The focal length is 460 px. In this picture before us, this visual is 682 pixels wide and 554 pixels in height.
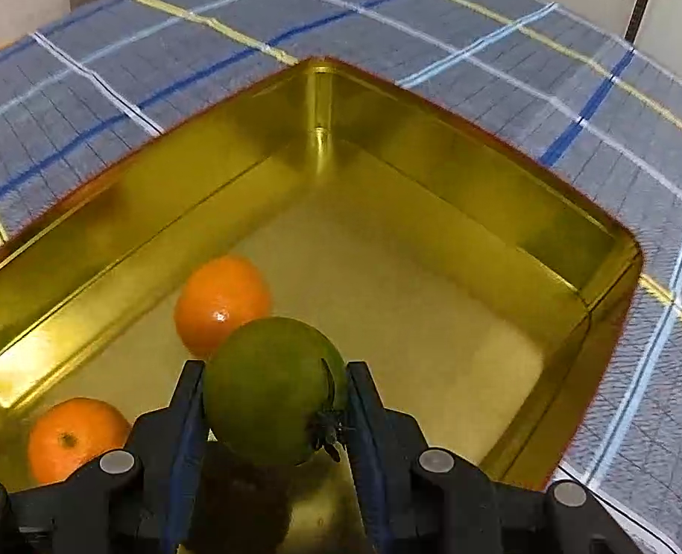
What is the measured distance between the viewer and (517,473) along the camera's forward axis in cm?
13.4

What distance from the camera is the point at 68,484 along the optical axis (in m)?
0.063

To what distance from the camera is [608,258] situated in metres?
0.165

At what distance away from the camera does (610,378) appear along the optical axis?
17.1 cm

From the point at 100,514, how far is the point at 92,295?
0.460ft

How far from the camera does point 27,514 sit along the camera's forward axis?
0.058m

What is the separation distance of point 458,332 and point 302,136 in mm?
128

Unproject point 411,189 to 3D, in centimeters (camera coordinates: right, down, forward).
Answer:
(3.5, -4.2, 21.9)

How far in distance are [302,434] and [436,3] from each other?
41.2 cm

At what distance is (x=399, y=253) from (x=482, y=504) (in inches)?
5.52

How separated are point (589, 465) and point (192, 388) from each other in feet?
0.493

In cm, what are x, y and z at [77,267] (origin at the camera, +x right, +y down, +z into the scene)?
(-10.8, -0.3, 16.6)

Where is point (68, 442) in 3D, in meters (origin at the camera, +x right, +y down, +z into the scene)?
(-0.081, 0.052, 0.115)

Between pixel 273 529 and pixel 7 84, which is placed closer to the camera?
pixel 273 529

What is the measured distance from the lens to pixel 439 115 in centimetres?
18.6

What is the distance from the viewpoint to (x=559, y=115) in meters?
0.276

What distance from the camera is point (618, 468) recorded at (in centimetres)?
14.9

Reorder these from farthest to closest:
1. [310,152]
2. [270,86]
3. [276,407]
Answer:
1. [310,152]
2. [270,86]
3. [276,407]

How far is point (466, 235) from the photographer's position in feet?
0.677

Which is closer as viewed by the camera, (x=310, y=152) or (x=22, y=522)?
(x=22, y=522)

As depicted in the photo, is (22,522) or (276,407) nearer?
(22,522)

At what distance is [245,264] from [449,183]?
10.5 centimetres

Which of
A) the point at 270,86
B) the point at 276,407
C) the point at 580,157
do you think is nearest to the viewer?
the point at 276,407
